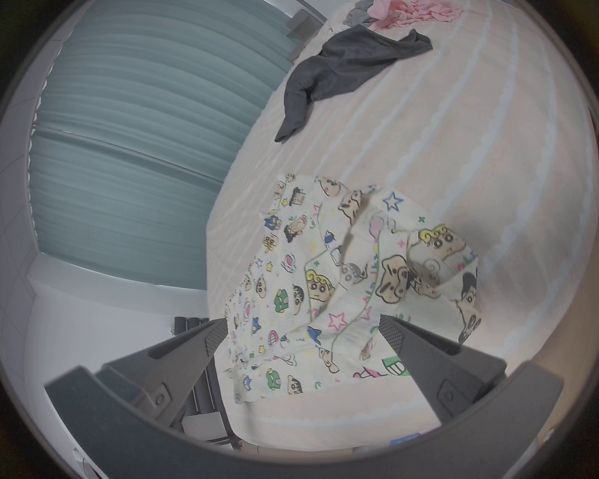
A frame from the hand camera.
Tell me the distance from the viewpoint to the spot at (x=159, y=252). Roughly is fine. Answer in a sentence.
The camera sees the spot at (x=159, y=252) at a depth of 156 centimeters.

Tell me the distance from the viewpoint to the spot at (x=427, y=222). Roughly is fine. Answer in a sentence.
The camera sees the spot at (x=427, y=222) at a depth of 15 centimeters.

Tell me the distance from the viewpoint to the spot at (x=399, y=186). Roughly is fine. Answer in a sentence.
The camera sees the spot at (x=399, y=186) at a depth of 19 centimeters.

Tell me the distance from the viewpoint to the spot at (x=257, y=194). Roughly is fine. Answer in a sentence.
The camera sees the spot at (x=257, y=194) at a depth of 54 centimeters.

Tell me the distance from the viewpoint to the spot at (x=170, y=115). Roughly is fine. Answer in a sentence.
The camera sees the spot at (x=170, y=115) at a depth of 86 centimeters.

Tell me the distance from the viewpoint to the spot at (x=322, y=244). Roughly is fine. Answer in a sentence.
The camera sees the spot at (x=322, y=244) at a depth of 26 centimeters.

